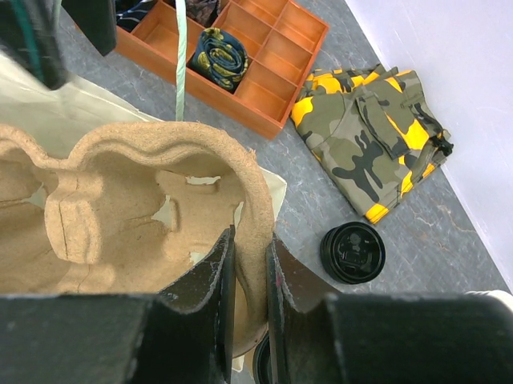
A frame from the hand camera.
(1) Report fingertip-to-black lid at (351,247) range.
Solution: 367 millimeters.
